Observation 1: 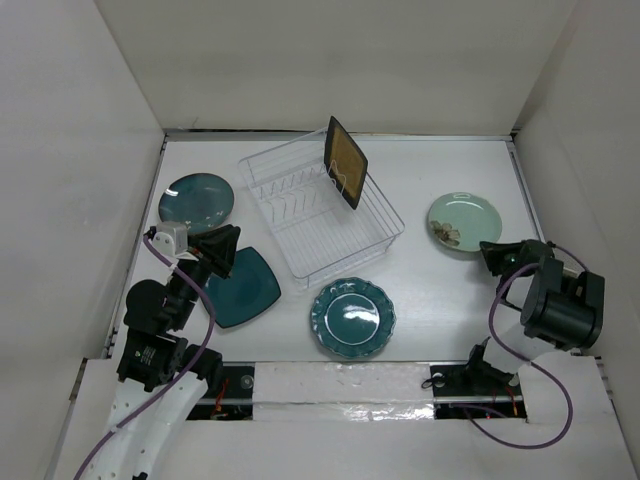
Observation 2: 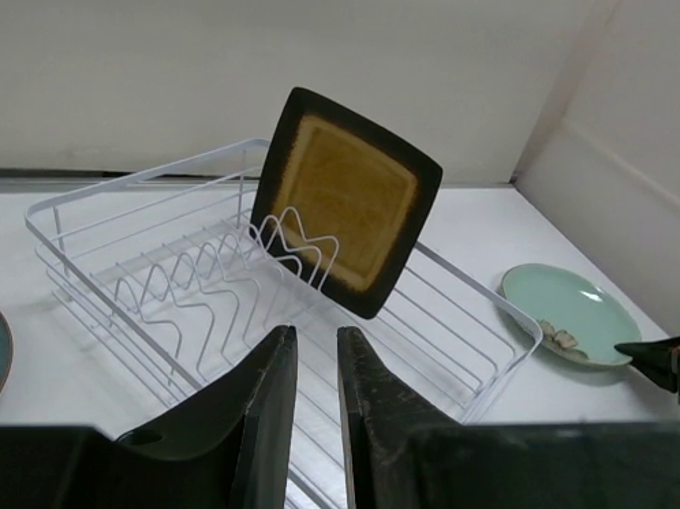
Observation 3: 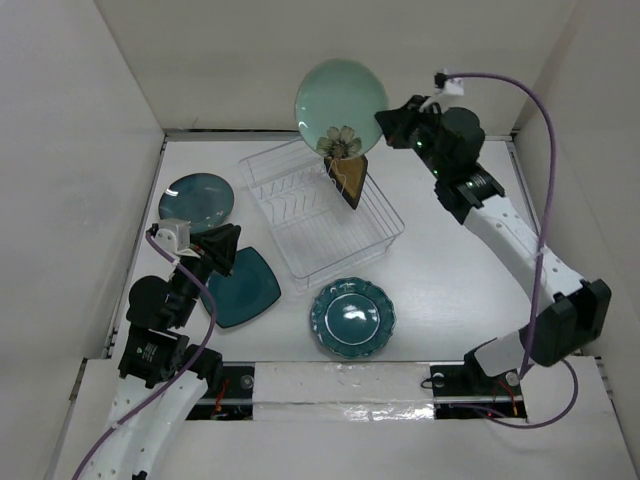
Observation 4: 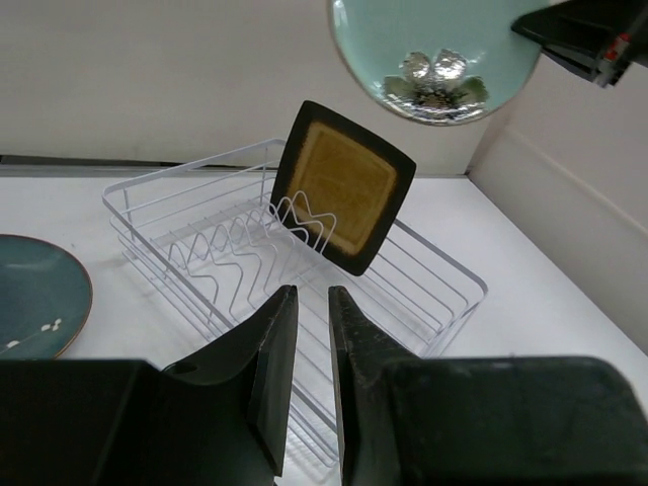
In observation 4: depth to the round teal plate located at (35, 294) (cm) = 43.3
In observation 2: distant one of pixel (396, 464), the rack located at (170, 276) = rack located at (170, 276)
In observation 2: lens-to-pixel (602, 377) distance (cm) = 67.4
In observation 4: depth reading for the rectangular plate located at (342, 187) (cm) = 54.9
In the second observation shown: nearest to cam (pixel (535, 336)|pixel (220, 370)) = pixel (220, 370)
